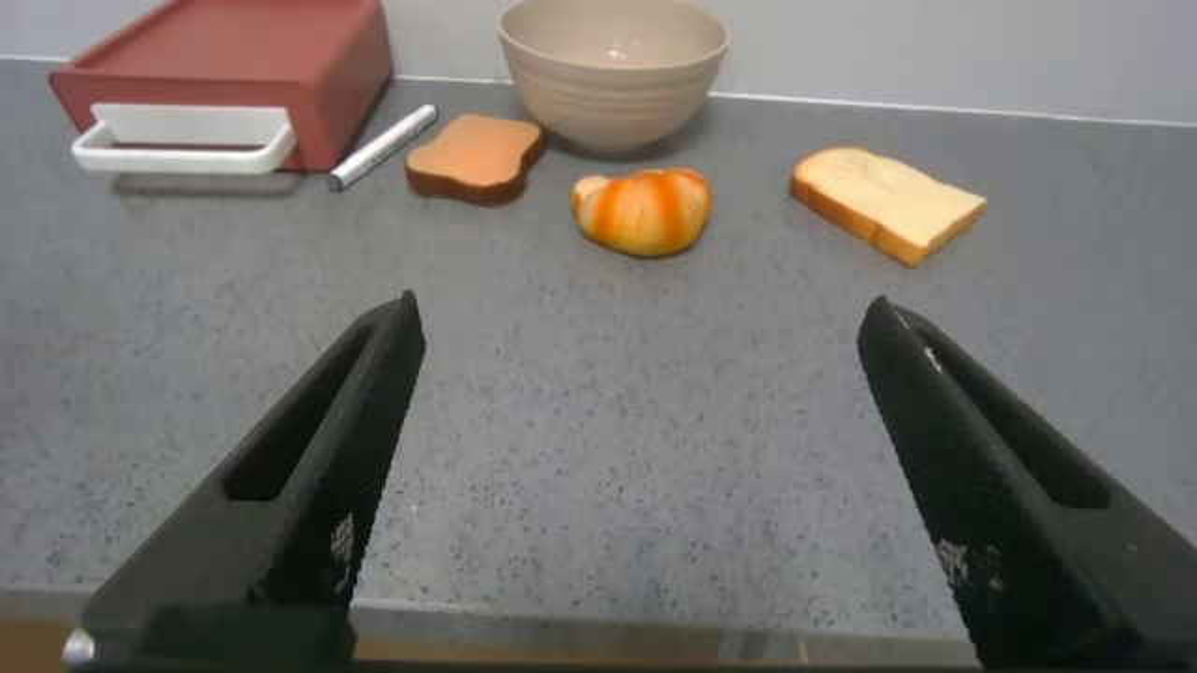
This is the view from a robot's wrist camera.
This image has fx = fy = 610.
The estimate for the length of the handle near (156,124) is 15.6 centimeters.
